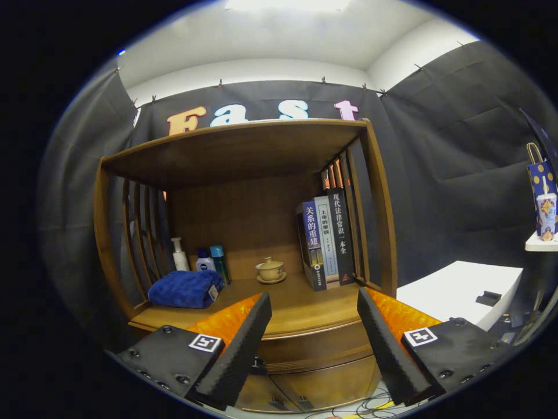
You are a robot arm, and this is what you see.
What is the direct line distance between the white box located at (460, 291) and the wooden cabinet located at (236, 151)? Approximately 34.4 in.
What is the direct line distance between pixel (337, 318) and the lidded tea cup located at (271, 270)? Approximately 11.9 in.
What is the direct line distance between the folded blue towel located at (185, 288) and the white pump bottle located at (180, 256)? Approximately 8.7 in.
What is the direct line distance between pixel (249, 274) and the closed drawer located at (314, 348)? Approximately 16.9 in.
What is the direct line distance between pixel (424, 171) and pixel (218, 177)? Approximately 55.7 in.
What is the direct line distance between pixel (250, 129) and pixel (299, 107)? Approximately 53.2 in.
